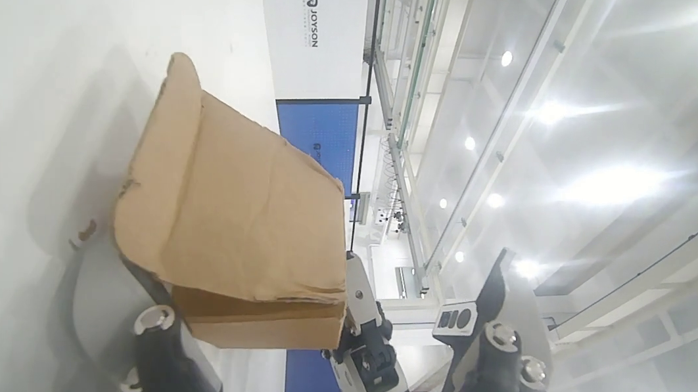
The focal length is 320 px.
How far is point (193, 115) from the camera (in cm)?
10.9
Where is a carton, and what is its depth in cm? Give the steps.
Position in the image: (238, 204)
Endpoints: (135, 150), (342, 320)
Apparent span = sqrt((342 - 135)^2 + (320 - 150)^2) = 268 px
True span: about 8.9 cm
Distance = focal length * true span / apparent span = 320 * 8.9 / 268 = 10.6 cm
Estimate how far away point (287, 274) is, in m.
0.110
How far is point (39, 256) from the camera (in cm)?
7.3
